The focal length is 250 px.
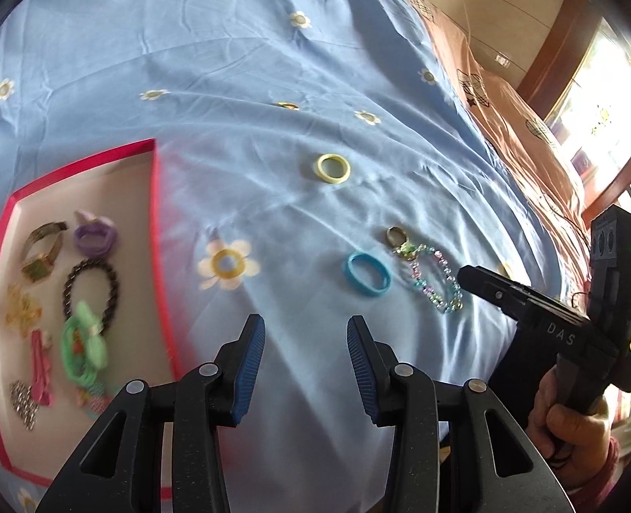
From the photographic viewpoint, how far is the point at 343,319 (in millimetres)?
177

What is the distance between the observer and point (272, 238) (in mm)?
204

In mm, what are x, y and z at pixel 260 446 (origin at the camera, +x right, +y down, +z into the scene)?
(-31, 111, 116)

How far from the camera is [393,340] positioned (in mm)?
176

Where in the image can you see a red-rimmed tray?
[150,216]

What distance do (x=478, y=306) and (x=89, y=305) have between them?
0.343m

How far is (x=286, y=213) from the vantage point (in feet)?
0.723

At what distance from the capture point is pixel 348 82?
17.20 inches

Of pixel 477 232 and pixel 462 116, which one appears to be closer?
pixel 477 232

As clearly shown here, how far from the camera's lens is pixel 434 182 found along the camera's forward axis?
0.998 ft

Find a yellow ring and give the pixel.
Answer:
(320, 170)

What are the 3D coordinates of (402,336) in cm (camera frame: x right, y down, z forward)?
(6.6, 6.0, 17.9)

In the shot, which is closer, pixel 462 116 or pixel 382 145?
pixel 382 145

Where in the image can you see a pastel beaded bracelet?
[417,275]

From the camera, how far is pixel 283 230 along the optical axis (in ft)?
0.688

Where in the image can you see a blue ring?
(375, 292)

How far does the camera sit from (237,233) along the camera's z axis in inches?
7.83

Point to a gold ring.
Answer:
(396, 234)

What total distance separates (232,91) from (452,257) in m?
0.363

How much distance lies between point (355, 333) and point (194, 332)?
106 mm

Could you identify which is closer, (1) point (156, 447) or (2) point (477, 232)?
(1) point (156, 447)

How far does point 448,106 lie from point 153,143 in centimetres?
59.2
